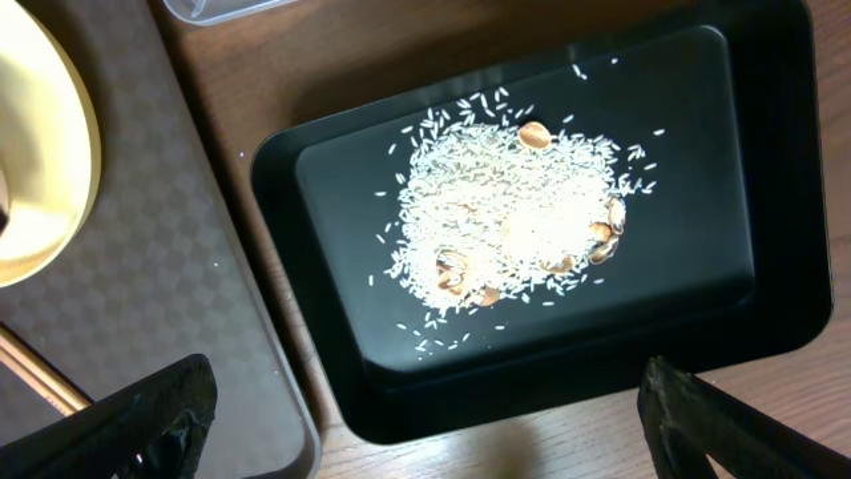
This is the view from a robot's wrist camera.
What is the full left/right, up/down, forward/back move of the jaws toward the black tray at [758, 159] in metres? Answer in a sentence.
I'd say 0.182 meters right, 0.014 meters up and 0.159 meters forward.

